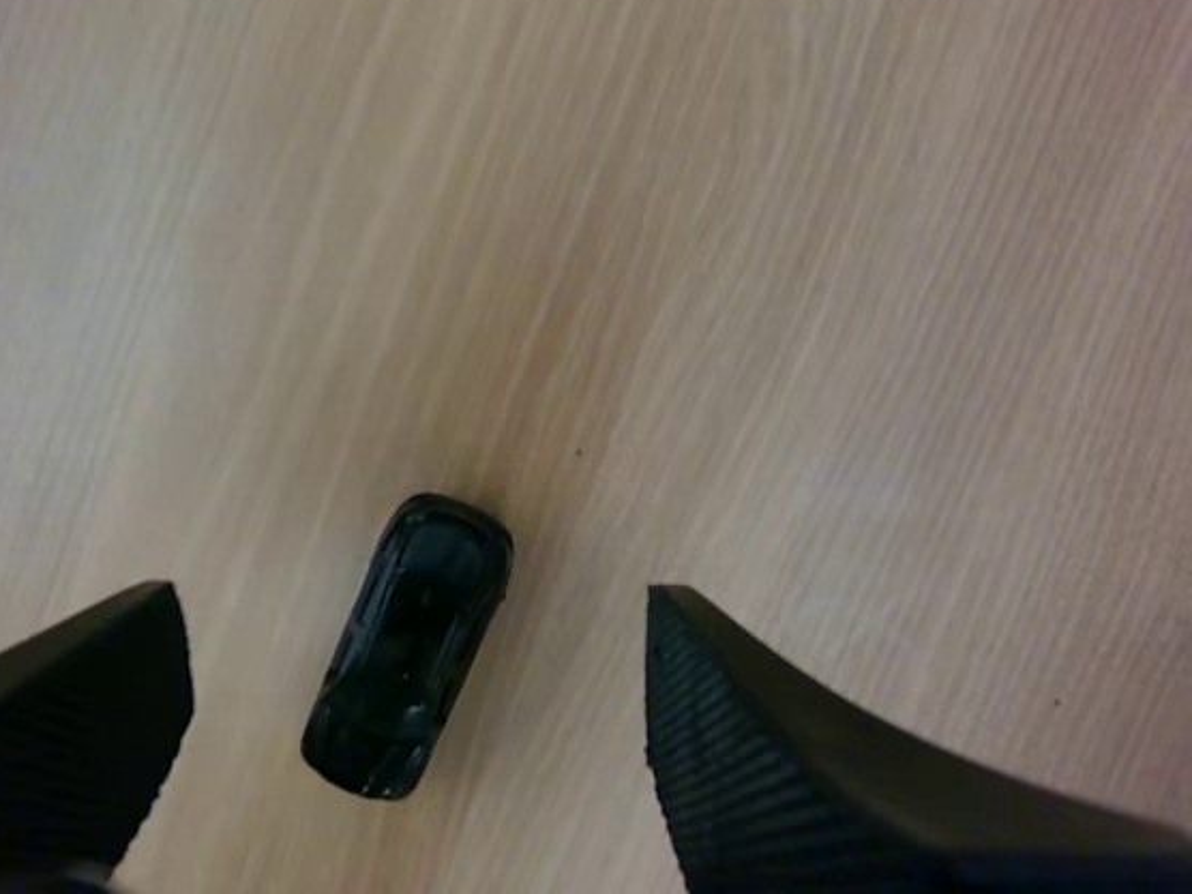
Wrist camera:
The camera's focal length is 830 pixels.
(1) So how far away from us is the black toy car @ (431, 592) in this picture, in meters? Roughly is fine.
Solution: 0.17m.
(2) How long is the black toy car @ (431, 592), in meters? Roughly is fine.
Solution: 0.06m.
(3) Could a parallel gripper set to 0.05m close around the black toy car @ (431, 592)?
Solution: Yes.
